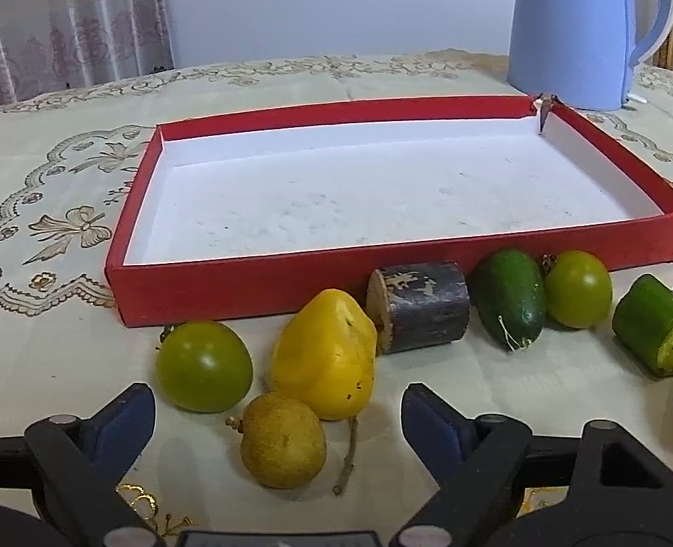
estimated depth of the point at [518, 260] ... 21cm.
